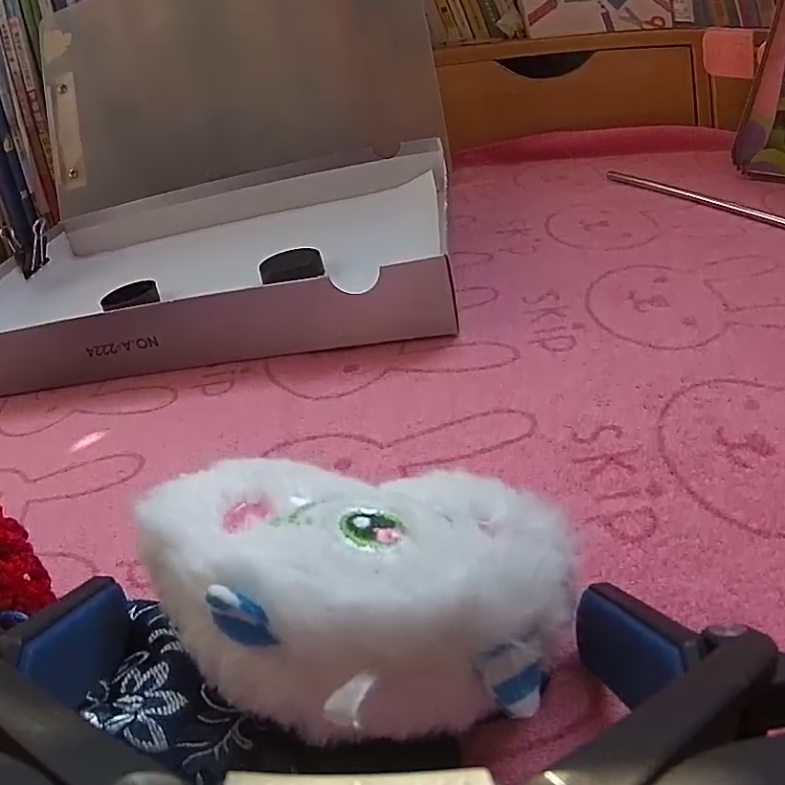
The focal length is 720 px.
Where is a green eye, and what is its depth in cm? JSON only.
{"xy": [370, 529], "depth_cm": 11.9}
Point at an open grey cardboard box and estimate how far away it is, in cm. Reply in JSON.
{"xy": [176, 351], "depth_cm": 30.7}
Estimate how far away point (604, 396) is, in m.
0.235
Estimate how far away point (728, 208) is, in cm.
35.6
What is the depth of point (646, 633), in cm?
10.4
